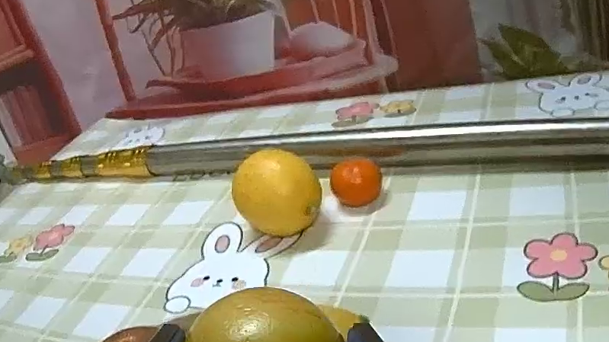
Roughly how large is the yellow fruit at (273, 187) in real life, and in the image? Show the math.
Real span ≈ 6.1 cm
Edges: (244, 159), (310, 224)
Apparent span = sqrt((310 - 244)^2 + (224 - 159)^2) = 93 px
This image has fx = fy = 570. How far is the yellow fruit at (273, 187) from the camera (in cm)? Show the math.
Depth = focal length * real span / apparent span = 570 * 6.1 / 93 = 37.4 cm
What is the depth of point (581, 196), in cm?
31.5
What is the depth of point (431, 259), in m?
0.318
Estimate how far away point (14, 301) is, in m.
0.421
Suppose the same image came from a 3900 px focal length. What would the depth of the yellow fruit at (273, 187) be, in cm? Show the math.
Depth = focal length * real span / apparent span = 3900 * 6.1 / 93 = 255.8 cm
